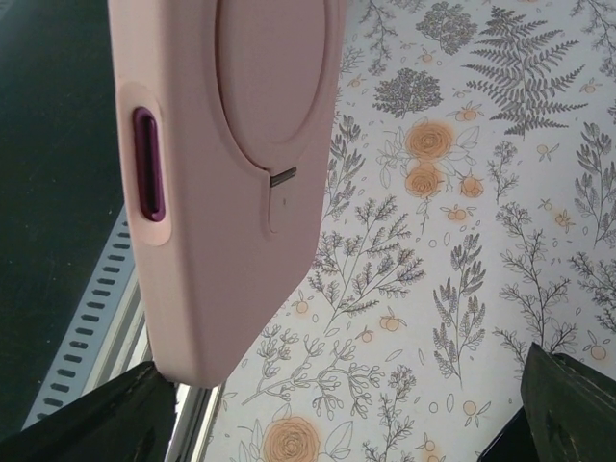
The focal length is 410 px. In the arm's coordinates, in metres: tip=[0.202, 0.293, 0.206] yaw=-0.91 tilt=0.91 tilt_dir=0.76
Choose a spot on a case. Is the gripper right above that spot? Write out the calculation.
Case: pixel (226, 144)
Going straight down, the gripper lands at: (401, 420)
Offset right in the picture ≈ -0.019 m
Offset up in the picture ≈ 0.038 m
Picture right, in the arm's axes = (cos(yaw), sin(yaw)) = (cos(-0.91), sin(-0.91)) = (0.614, -0.790)
Picture up, in the arm's axes = (-sin(yaw), cos(yaw)) = (0.790, 0.614)
Move = offset right × picture right + offset up × picture up = -0.019 × (0.614, -0.790) + 0.038 × (0.790, 0.614) = (0.018, 0.038) m
Target = tip + move = (0.202, 0.293) + (0.018, 0.038) = (0.220, 0.331) m
Length of the move = √(0.018² + 0.038²) = 0.042 m
Lined up (within 0.02 m)? 0.042 ≥ 0.02, so no
